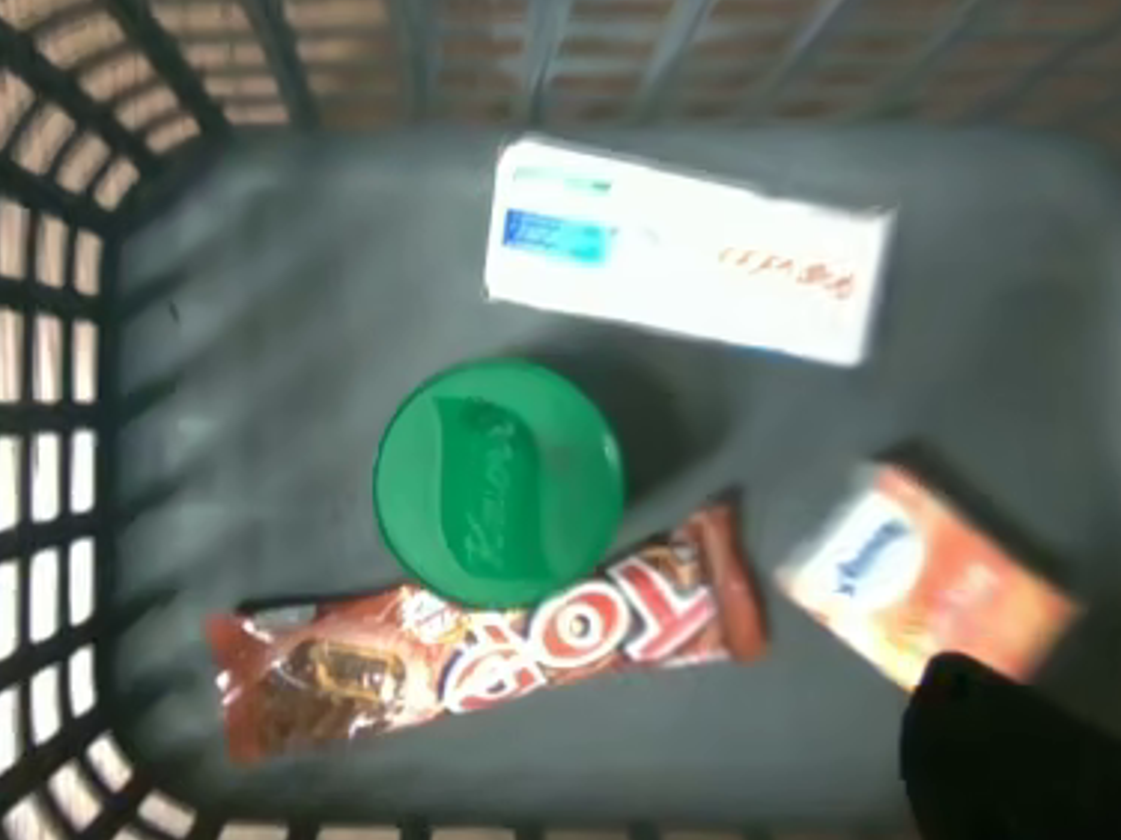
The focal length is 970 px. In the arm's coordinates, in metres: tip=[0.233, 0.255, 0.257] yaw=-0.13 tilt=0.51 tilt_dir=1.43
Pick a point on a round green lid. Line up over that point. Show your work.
Round green lid: at (496, 466)
Spot straight below the gripper: (417, 529)
Error right in the picture ~ 0.020 m
Error up in the picture ~ 0.016 m
Picture right, in the arm's axes = (cos(yaw), sin(yaw)) = (cos(-0.13), sin(-0.13)) = (0.992, -0.130)
Picture up, in the arm's axes = (-sin(yaw), cos(yaw)) = (0.130, 0.992)
Move = error right * picture right + error up * picture up = 0.020 * (0.992, -0.130) + 0.016 * (0.130, 0.992) = (0.022, 0.013) m
Target = tip + move = (0.233, 0.255) + (0.022, 0.013) = (0.255, 0.268) m
Length of the move = sqrt(0.022**2 + 0.013**2) = 0.026 m
Lined up already (within 0.02 m)? 0.026 >= 0.02, so no
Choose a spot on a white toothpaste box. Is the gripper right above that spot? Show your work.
White toothpaste box: at (630, 242)
Spot straight below the gripper: (417, 529)
Error right in the picture ~ 0.070 m
Error up in the picture ~ 0.087 m
Picture right, in the arm's axes = (cos(yaw), sin(yaw)) = (cos(-0.13), sin(-0.13)) = (0.992, -0.130)
Picture up, in the arm's axes = (-sin(yaw), cos(yaw)) = (0.130, 0.992)
Move = error right * picture right + error up * picture up = 0.070 * (0.992, -0.130) + 0.087 * (0.130, 0.992) = (0.081, 0.077) m
Target = tip + move = (0.233, 0.255) + (0.081, 0.077) = (0.314, 0.332) m
Length of the move = sqrt(0.081**2 + 0.077**2) = 0.112 m
Lined up (within 0.02 m)? 0.112 >= 0.02, so no
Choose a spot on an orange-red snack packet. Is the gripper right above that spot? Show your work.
Orange-red snack packet: at (907, 582)
Spot straight below the gripper: (417, 529)
Error right in the picture ~ 0.155 m
Error up in the picture ~ -0.022 m
Picture right, in the arm's axes = (cos(yaw), sin(yaw)) = (cos(-0.13), sin(-0.13)) = (0.992, -0.130)
Picture up, in the arm's axes = (-sin(yaw), cos(yaw)) = (0.130, 0.992)
Move = error right * picture right + error up * picture up = 0.155 * (0.992, -0.130) + (-0.022) * (0.130, 0.992) = (0.151, -0.042) m
Target = tip + move = (0.233, 0.255) + (0.151, -0.042) = (0.384, 0.213) m
Length of the move = sqrt(0.151**2 + (-0.042)**2) = 0.157 m
Lined up (within 0.02 m)? 0.157 >= 0.02, so no
